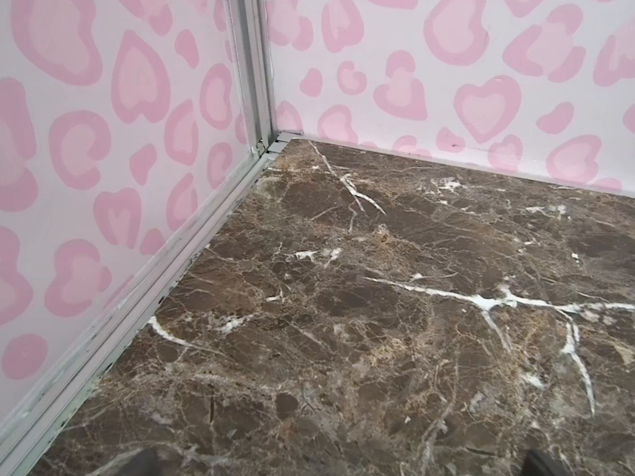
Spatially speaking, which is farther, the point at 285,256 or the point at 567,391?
the point at 285,256

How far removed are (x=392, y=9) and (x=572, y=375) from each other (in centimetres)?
38.3

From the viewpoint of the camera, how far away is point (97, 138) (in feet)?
1.081

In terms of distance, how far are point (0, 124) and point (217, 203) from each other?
21.3 centimetres

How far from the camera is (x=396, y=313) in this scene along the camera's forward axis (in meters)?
0.299

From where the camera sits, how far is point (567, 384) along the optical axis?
249mm

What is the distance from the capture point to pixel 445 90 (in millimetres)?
446

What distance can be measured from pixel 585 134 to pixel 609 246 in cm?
13.6

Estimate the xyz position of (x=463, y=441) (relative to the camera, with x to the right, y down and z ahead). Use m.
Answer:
(0.092, 0.121, 0.225)

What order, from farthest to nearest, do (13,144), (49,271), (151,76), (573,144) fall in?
(573,144), (151,76), (49,271), (13,144)

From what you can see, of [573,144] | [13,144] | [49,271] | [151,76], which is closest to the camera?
[13,144]

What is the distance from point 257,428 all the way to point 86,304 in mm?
204

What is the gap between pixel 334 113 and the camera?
0.516 m

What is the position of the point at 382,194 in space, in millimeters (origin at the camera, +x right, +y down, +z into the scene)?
(73, -45, 418)

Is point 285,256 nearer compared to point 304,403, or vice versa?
point 304,403

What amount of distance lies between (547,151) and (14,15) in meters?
0.504

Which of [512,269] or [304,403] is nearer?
[304,403]

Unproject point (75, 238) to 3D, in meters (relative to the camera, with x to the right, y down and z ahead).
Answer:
(-0.202, 0.001, 0.324)

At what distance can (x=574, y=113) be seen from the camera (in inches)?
15.99

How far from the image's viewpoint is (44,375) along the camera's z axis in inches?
12.39

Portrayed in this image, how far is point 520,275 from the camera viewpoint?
1.065 ft

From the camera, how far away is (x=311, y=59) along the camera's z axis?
19.20 inches

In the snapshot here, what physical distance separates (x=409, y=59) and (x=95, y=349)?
42.6cm
